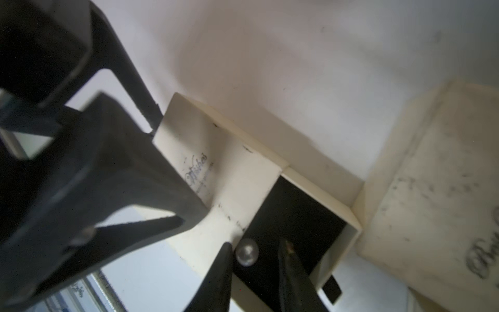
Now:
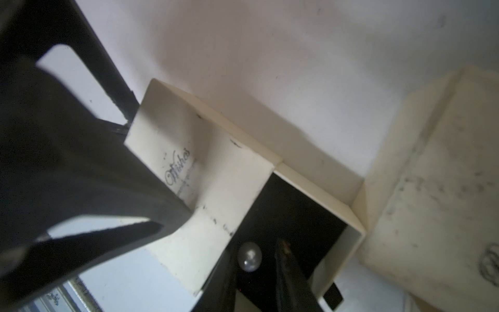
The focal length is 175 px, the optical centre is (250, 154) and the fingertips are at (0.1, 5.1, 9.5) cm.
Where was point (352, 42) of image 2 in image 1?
[353, 55]
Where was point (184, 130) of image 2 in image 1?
[201, 137]
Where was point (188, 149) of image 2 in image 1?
[205, 154]
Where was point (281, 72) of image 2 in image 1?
[288, 84]
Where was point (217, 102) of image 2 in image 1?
[230, 112]
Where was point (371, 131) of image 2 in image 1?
[372, 138]
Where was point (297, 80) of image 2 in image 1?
[303, 92]
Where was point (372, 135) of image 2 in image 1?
[372, 142]
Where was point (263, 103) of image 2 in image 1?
[272, 113]
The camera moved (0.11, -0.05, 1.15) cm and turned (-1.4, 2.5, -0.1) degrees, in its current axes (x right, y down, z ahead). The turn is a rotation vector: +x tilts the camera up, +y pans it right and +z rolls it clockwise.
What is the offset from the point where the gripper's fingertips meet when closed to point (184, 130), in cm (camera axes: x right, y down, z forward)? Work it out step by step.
In image 1: (201, 137)
Lens distortion: small
Corrected for the turn = (201, 137) rotated by (1.4, -2.5, 0.1) degrees = (193, 132)
Parallax in x = 193 - 184 = 9 px, too small to triangulate
Estimated depth ≈ 8.8 cm
Right of the camera = (x - centre x) * depth / focal length = (184 - 250) * 8.8 / 175 = -3.3 cm
Down from the camera = (y - centre y) * depth / focal length = (130 - 154) * 8.8 / 175 = -1.2 cm
From the fingertips = (right, down, depth) - fingertips = (-3.3, -1.2, 8.8) - (0.1, 5.1, 9.5) = (-3.4, -6.3, -0.7) cm
Would closing now pinch that exact spot? no
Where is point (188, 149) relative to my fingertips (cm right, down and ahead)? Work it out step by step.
In image 1: (205, 154)
Lens distortion: small
Corrected for the turn = (205, 154) rotated by (1.4, -2.5, 0.1) degrees = (197, 150)
Parallax in x = 197 - 188 = 9 px, too small to triangulate
Estimated depth ≈ 8.8 cm
Right of the camera = (x - centre x) * depth / focal length = (188 - 250) * 8.8 / 175 = -3.1 cm
Down from the camera = (y - centre y) * depth / focal length = (149 - 154) * 8.8 / 175 = -0.3 cm
From the fingertips = (right, down, depth) - fingertips = (-3.1, -0.3, 8.8) - (0.1, 5.1, 9.5) = (-3.2, -5.4, -0.7) cm
Would closing now pinch that exact spot? no
